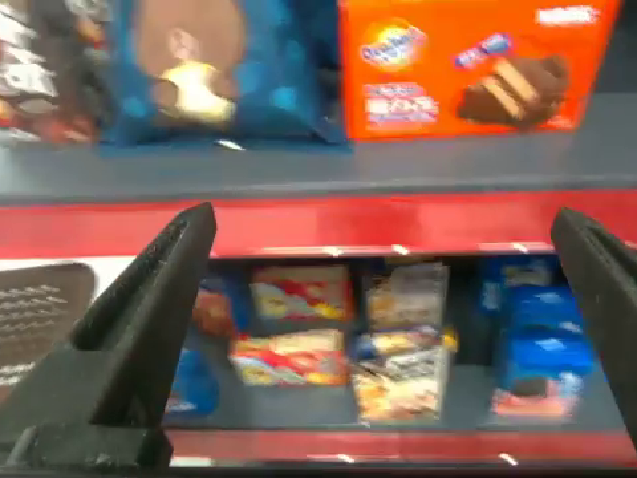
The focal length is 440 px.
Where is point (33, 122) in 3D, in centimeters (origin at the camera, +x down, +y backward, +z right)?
(-9.0, -35.8, -22.1)

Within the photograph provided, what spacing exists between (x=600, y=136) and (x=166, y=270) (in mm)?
343

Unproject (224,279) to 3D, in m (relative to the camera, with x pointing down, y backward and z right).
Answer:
(0.056, -0.615, -0.127)

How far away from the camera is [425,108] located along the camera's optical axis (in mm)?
316

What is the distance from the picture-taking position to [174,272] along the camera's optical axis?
98mm

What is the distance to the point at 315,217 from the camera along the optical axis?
30.2 centimetres

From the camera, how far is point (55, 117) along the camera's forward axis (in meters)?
0.354

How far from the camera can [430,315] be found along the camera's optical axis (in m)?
0.598

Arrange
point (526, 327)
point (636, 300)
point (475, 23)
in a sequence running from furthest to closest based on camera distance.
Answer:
point (526, 327) → point (475, 23) → point (636, 300)

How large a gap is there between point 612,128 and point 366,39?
20.5 cm

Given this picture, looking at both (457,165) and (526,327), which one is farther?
(526,327)

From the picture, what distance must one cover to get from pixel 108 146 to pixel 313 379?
41.8cm

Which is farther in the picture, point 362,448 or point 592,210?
point 362,448

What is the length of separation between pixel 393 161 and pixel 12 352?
1.057 ft

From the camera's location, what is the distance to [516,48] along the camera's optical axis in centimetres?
28.6

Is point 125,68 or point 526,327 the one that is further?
point 526,327

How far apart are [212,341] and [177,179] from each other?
420 mm

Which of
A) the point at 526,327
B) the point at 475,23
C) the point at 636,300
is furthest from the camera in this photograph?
the point at 526,327

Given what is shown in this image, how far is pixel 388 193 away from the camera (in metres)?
0.299

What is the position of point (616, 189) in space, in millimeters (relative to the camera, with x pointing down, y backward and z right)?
(-33, -279, 199)

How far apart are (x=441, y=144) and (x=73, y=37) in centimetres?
28.3

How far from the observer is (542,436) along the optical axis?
0.554 metres

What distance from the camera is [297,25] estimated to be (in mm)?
303
